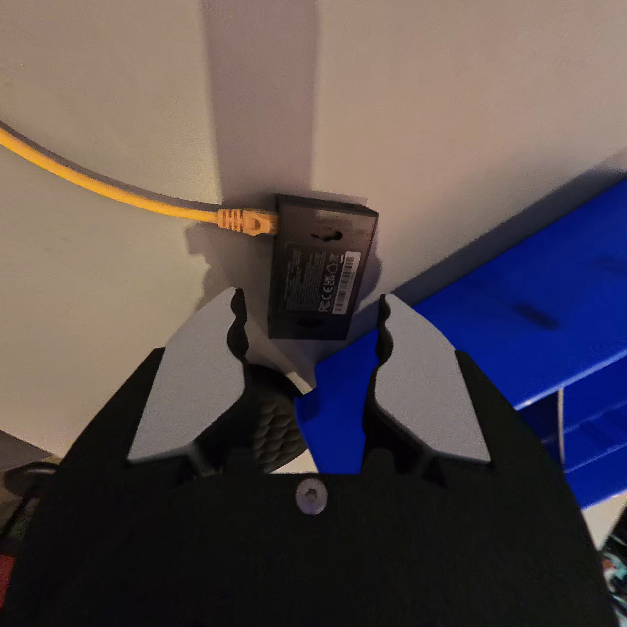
Please determine how far apart the spot at (151, 304) and the spot at (253, 47) are. Give it in inches. Just the number.
6
How far does the camera sit from the spot at (291, 95)? Give it in inches. Just the number.
5
what is distance of the spot at (579, 135) to the camera
Give it in inches. Just the number.
6
Would you say the spot at (579, 305) or the spot at (151, 304) is farther from the camera?
spot at (151, 304)
